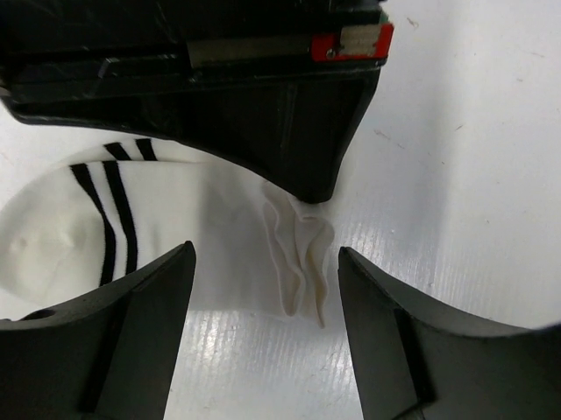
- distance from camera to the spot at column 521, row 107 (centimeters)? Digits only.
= 17.5
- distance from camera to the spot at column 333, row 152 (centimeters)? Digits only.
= 12.9
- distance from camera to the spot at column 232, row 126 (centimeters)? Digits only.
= 11.4
